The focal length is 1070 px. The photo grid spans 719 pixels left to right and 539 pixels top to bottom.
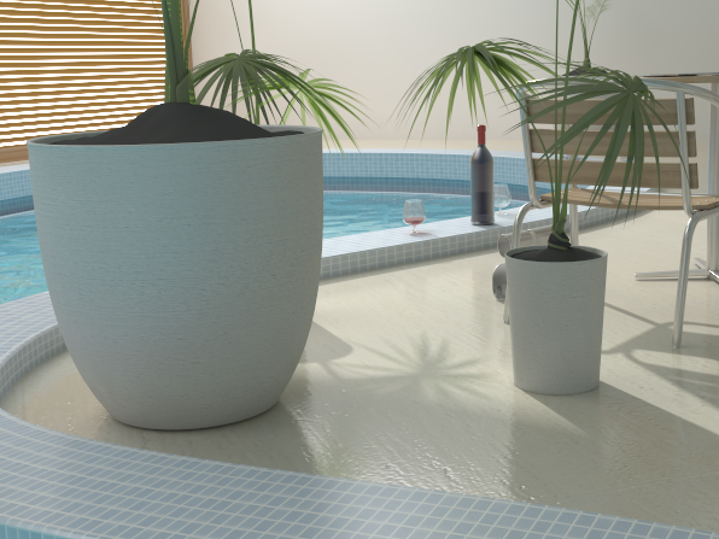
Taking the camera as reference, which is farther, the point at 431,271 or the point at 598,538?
the point at 431,271

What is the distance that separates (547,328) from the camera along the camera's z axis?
2505mm

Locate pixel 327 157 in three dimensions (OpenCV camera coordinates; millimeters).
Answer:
(-266, -941, 8955)

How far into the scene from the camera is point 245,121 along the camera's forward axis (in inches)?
94.0

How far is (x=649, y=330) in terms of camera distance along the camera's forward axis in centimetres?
310

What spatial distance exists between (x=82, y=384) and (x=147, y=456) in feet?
2.73

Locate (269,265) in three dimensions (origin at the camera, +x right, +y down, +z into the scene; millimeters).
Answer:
(-190, -8, 2275)

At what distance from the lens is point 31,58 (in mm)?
10454

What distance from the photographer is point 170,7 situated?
2388mm

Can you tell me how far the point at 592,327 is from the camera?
252cm

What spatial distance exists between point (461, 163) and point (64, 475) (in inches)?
263

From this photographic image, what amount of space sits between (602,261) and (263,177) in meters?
0.84

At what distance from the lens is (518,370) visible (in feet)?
8.51

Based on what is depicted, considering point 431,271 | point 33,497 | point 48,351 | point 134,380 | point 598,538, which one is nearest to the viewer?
point 598,538

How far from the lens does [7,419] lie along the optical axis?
2.27m

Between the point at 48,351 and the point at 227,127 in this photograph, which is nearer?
the point at 227,127

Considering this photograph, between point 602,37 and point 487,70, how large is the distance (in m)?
7.77

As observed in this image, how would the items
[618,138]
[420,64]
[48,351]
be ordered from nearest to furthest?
1. [618,138]
2. [48,351]
3. [420,64]

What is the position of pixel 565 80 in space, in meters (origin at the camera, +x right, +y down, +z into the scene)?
(0.43, -0.40, 2.23)

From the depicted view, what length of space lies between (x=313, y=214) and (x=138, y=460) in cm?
68

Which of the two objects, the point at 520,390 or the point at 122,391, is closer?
the point at 122,391

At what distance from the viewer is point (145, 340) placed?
2.24 meters

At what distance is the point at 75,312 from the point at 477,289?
5.79ft
